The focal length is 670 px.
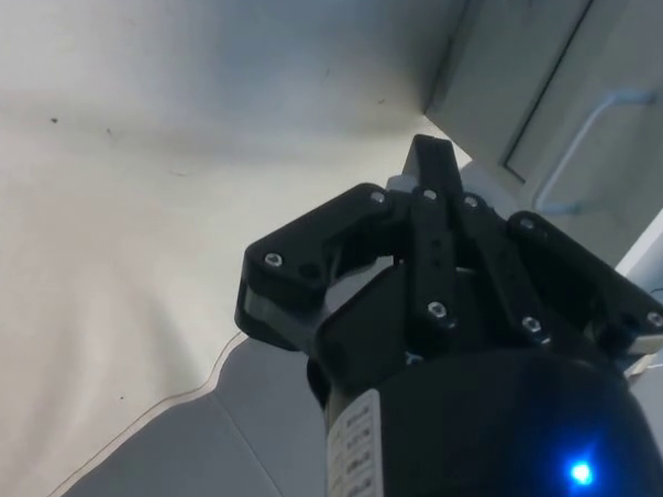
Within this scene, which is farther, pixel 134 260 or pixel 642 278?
pixel 134 260

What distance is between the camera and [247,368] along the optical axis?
4.429ft

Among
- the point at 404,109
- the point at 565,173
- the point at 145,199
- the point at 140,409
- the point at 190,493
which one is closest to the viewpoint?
the point at 565,173

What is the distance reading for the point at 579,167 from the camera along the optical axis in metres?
0.310

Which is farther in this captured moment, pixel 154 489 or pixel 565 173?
pixel 154 489

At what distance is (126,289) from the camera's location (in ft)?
1.746

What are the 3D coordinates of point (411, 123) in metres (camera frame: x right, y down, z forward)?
(0.073, -0.114, 0.612)

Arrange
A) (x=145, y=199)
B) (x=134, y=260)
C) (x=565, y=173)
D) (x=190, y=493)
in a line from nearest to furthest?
1. (x=565, y=173)
2. (x=145, y=199)
3. (x=134, y=260)
4. (x=190, y=493)

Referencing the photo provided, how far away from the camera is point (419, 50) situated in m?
0.546

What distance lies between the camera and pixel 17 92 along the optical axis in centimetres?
36.3

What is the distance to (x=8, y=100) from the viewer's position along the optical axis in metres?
0.363

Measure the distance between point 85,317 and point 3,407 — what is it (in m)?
0.103

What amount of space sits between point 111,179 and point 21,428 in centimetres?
26.5

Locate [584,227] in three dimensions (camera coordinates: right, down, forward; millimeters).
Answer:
(119, -10, 316)

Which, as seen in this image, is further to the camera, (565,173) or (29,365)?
(29,365)

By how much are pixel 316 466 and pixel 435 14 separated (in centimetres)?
92.5

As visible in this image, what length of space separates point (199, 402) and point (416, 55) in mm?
976

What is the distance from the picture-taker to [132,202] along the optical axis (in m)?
0.470

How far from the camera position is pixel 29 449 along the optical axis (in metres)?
0.601

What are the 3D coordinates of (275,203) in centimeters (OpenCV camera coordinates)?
(-4.8, -3.8, 57.2)

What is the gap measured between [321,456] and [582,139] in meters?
1.042

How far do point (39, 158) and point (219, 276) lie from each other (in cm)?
22.4

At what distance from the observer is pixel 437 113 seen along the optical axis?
0.598 m
